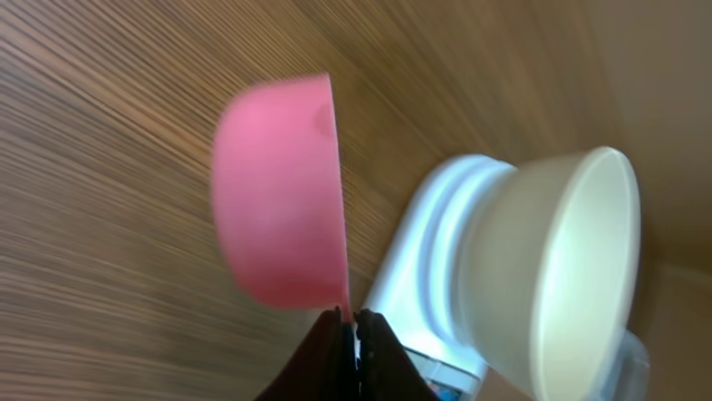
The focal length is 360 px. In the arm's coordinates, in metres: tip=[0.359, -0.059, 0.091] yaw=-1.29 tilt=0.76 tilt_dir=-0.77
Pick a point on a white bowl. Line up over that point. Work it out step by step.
White bowl: pixel (547, 269)
Where the gripper would land: (217, 252)
Offset right in the picture: about 0.122 m
Offset up in the picture: about -0.006 m
Picture right, in the arm's axes = (cos(yaw), sin(yaw)) = (cos(-1.29), sin(-1.29)) = (0.277, -0.961)
Picture up, in the arm's axes = (-sin(yaw), cos(yaw)) = (0.961, 0.277)
Move = offset right * picture right + offset up * picture up = 0.122 * (0.277, -0.961) + (-0.006) * (0.961, 0.277) = (0.028, -0.119) m
Goal = tip + move = (0.359, -0.059) + (0.028, -0.119) = (0.387, -0.178) m
Length of the move = sqrt(0.028^2 + (-0.119)^2) = 0.122 m
Lined up before moving (within 0.02 m)? 0.122 >= 0.02, so no
